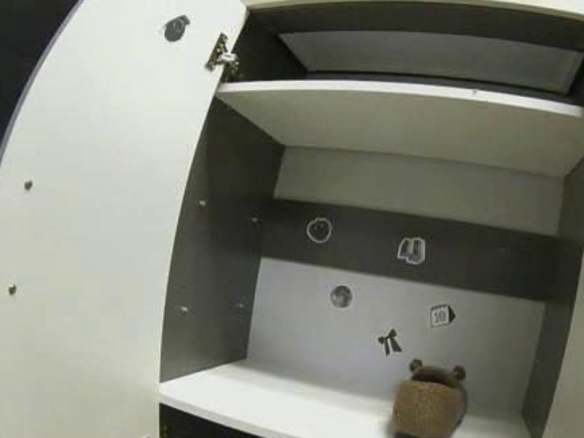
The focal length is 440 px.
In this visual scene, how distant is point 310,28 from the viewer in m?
0.626

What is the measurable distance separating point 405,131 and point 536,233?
287 millimetres

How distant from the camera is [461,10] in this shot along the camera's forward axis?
0.488 meters

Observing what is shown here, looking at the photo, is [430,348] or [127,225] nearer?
[127,225]

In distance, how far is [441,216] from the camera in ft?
2.258

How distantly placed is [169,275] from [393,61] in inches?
20.96

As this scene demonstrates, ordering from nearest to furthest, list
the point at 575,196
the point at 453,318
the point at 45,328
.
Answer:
the point at 45,328
the point at 575,196
the point at 453,318

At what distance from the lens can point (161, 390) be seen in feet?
1.644

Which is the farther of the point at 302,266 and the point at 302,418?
the point at 302,266

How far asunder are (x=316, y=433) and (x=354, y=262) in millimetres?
363

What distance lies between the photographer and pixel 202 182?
59.0 centimetres

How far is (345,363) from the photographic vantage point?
694 mm

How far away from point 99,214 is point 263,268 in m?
0.421

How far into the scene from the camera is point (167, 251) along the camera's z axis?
0.523m

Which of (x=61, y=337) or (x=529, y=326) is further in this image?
(x=529, y=326)

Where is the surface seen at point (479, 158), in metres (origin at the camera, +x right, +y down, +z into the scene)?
(0.292, -0.120, 0.642)

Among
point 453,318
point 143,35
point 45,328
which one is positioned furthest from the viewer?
point 453,318

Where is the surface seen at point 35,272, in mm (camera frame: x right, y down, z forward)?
(-235, 39, 337)

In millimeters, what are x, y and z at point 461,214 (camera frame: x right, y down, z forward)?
(278, -13, 675)

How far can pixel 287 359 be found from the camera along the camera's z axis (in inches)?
28.97

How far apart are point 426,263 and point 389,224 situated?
0.327ft

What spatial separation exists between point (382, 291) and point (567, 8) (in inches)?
22.60

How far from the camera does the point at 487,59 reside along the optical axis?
0.610 metres
